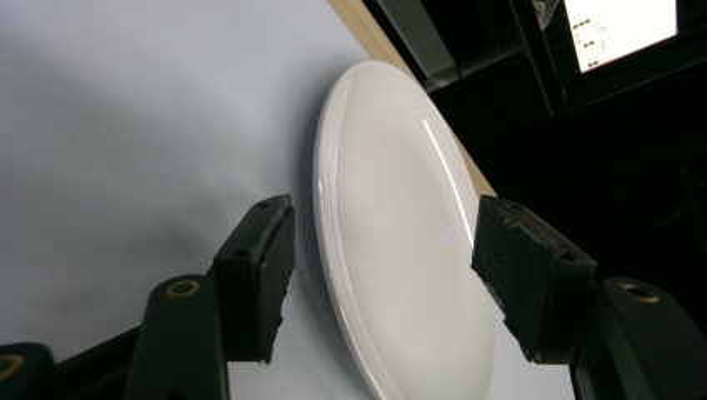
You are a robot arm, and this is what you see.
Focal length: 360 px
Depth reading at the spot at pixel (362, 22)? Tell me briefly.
The spot at pixel (362, 22) sits about 29.0 cm away.

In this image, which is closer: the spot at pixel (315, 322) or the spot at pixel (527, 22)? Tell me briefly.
The spot at pixel (315, 322), it seems.

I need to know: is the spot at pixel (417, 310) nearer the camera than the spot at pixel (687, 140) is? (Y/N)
Y

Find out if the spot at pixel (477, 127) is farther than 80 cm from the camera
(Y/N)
Y

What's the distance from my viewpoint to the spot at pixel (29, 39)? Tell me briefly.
The depth is 8.5 cm.

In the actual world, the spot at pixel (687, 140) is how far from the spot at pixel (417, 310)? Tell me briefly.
Somewhere around 157.3 cm.

